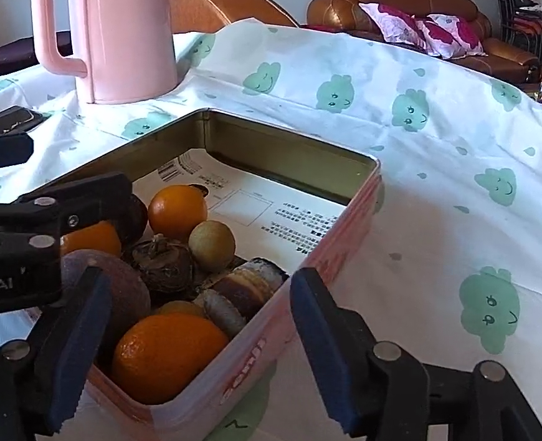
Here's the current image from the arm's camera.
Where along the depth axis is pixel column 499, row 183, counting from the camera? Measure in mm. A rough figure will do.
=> 312
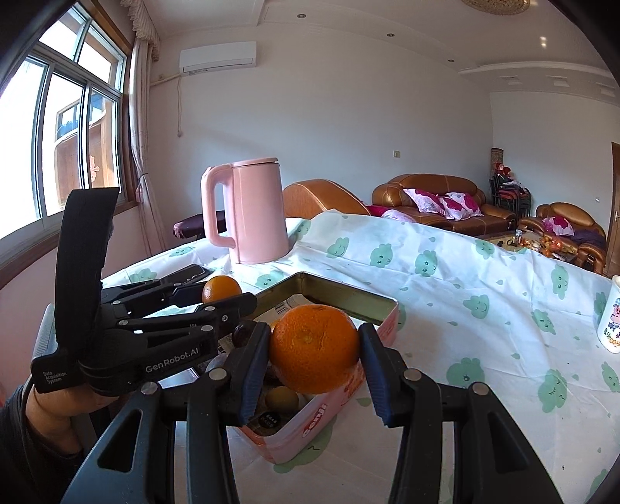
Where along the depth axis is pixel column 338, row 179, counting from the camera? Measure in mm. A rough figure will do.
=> 2576
